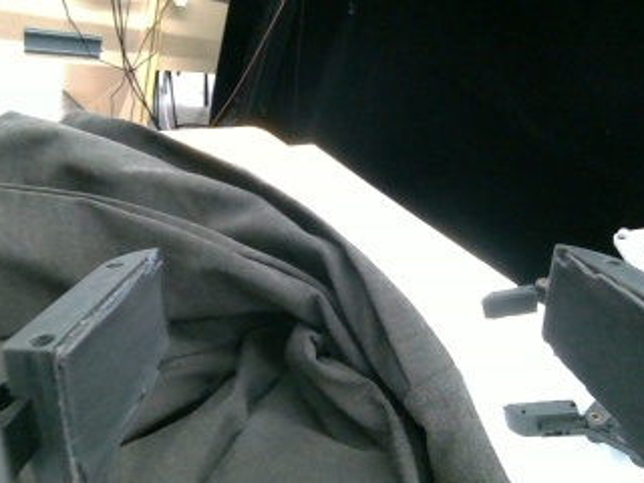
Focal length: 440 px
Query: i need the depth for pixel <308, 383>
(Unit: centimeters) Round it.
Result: 20 centimeters.
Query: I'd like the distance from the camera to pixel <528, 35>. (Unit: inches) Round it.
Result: 42 inches.
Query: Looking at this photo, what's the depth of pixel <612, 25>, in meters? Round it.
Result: 0.96 meters.
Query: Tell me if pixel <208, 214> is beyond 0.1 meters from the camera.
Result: Yes.
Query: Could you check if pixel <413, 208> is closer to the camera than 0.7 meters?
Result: No.
